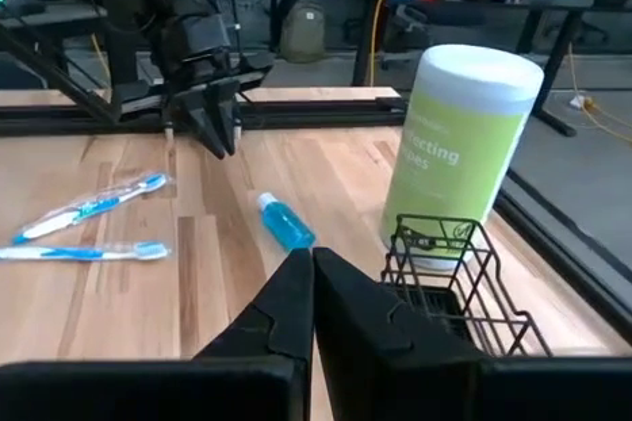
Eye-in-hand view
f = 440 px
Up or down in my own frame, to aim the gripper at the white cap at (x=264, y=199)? down
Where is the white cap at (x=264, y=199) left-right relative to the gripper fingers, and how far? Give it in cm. 2.5 centimeters left
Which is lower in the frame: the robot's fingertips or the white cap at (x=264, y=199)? the robot's fingertips
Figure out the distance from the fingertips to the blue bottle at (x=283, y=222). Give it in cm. ~38.5 centimeters
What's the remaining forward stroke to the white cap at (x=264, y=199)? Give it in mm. ~395 millimeters
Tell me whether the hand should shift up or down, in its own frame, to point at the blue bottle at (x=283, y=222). down
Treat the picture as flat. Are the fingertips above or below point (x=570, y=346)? above
